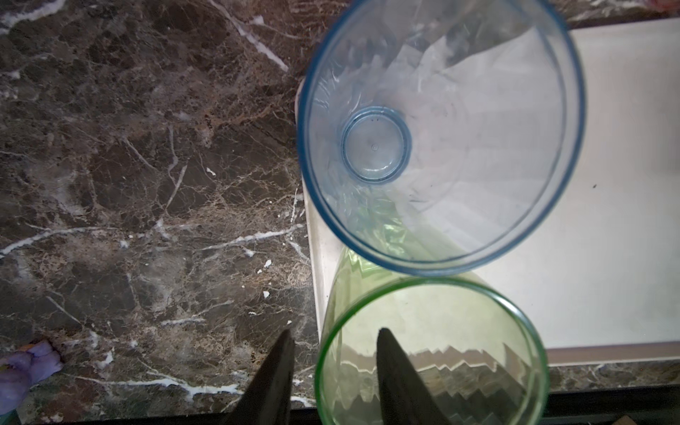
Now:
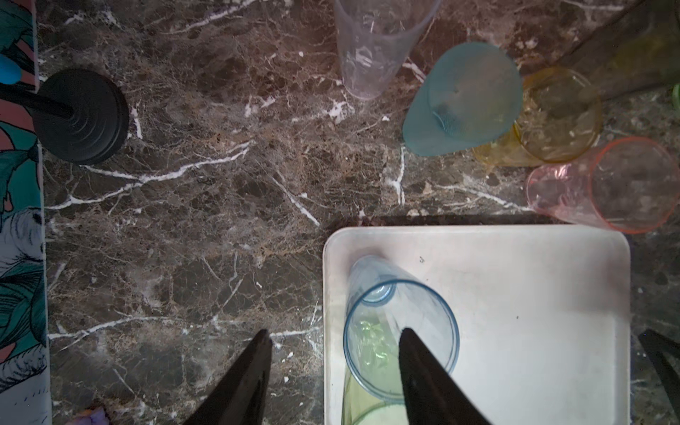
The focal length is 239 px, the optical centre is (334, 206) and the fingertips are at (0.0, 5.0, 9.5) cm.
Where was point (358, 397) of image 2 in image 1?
[351, 284]
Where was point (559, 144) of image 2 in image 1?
out of view
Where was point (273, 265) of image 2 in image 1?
[227, 141]
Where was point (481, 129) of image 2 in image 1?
out of view
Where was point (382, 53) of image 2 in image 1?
out of view
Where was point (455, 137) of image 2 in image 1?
out of view
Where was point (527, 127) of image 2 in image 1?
out of view
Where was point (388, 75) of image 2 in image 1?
out of view
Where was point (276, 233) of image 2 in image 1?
[223, 91]
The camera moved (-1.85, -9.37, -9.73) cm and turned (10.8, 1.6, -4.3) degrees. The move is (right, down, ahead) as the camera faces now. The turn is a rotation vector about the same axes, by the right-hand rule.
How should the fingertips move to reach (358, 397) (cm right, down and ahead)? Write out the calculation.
Match in image 1: (351, 284)
Lens distortion: small, but non-square pixels can throw off triangulation
Depth ≈ 18.9 cm
Right of the camera ≈ 1.9 cm
Down from the camera ≈ 14.2 cm
Offset = (right, down, depth) - fingertips = (1.9, 14.2, 18.9) - (0.0, 5.0, 9.5) = (1.9, 9.2, 9.4) cm
Between the fingers? no
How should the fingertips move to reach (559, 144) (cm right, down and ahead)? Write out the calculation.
Match in image 1: out of view, so can't triangulate
Depth ≈ 22.2 cm
Right of the camera ≈ 21.0 cm
Down from the camera ≈ -5.4 cm
Offset = (right, down, depth) - fingertips = (21.0, -5.4, 22.2) - (0.0, 5.0, 9.5) = (21.0, -10.4, 12.7) cm
Between the fingers? no
